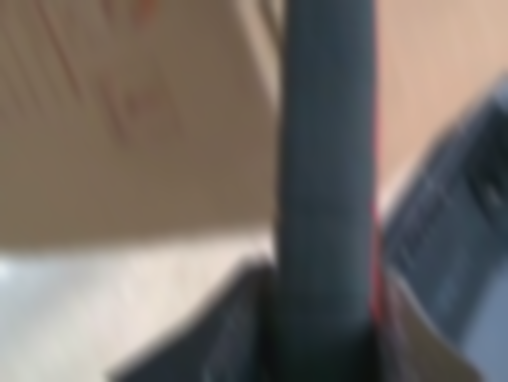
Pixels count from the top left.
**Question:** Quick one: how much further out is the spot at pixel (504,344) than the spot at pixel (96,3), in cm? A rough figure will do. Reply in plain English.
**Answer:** The front-to-back separation from the spot at pixel (96,3) back to the spot at pixel (504,344) is 47 cm.

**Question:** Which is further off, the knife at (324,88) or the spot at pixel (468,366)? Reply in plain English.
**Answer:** When the knife at (324,88) and the spot at pixel (468,366) are compared by camera distance, the farther is the knife at (324,88).

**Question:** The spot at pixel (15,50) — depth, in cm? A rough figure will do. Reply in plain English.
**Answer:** The spot at pixel (15,50) sits 25 cm from the camera.

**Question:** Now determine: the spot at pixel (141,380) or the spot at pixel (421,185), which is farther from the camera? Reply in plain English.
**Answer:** As for the spot at pixel (141,380) and the spot at pixel (421,185), the farther away is the spot at pixel (421,185).

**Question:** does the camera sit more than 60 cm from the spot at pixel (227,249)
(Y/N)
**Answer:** N

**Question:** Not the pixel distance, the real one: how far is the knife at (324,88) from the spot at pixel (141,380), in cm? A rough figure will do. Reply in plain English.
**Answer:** The knife at (324,88) and the spot at pixel (141,380) sit about 6 cm from each other.

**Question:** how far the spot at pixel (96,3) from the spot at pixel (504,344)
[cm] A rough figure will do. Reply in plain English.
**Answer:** The 3D distance between the spot at pixel (96,3) and the spot at pixel (504,344) comes to 60 cm.

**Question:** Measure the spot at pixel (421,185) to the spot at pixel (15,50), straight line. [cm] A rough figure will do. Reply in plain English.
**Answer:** Straight-line distance, the spot at pixel (421,185) to the spot at pixel (15,50): 43 cm.

